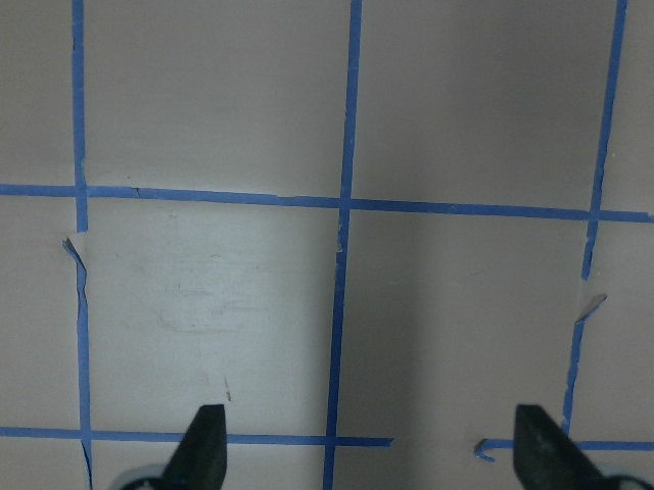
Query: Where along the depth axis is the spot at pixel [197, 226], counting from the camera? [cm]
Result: 44.3cm
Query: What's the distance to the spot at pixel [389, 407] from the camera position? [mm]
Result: 479mm
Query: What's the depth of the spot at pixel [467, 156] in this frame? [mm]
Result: 446mm
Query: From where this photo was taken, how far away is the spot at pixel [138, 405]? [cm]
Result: 46.6cm
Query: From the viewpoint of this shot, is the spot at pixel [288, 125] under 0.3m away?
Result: No
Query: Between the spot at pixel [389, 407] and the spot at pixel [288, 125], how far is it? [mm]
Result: 295mm
